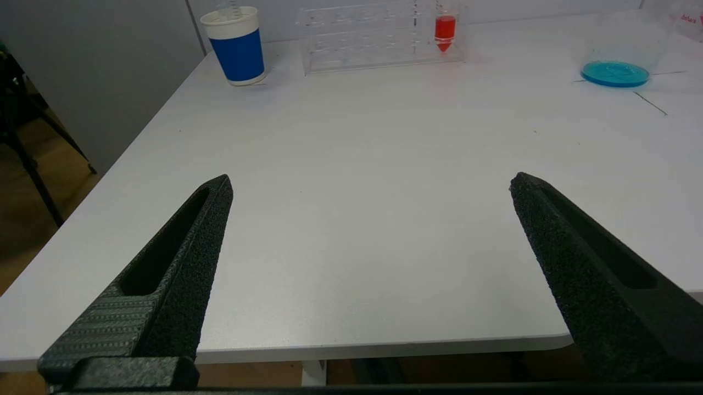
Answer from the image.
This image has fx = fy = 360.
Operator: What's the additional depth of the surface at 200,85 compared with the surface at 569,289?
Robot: 0.451 m
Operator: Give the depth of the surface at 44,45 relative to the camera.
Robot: 0.753 m
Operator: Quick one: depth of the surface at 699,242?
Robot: 0.244 m
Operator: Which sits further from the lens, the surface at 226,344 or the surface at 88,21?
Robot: the surface at 88,21
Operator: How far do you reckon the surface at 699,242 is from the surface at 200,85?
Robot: 0.591 m
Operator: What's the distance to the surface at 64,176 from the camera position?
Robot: 1.797 m
